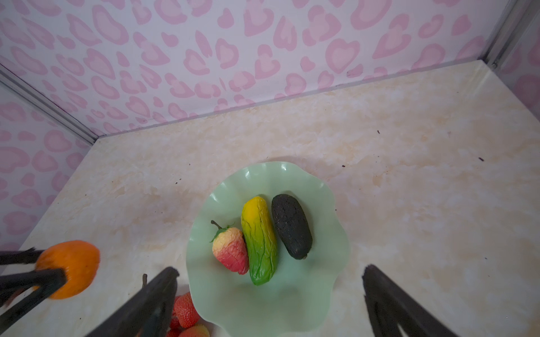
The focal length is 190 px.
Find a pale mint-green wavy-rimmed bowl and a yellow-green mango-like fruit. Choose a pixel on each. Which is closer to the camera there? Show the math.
Pale mint-green wavy-rimmed bowl: pixel (287, 304), depth: about 23.5 cm
Yellow-green mango-like fruit: pixel (257, 228), depth: about 27.9 cm
Compare the depths: 23.5 < 27.9
Answer: pale mint-green wavy-rimmed bowl
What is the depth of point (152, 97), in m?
0.573
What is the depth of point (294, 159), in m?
0.387
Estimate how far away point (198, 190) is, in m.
0.418
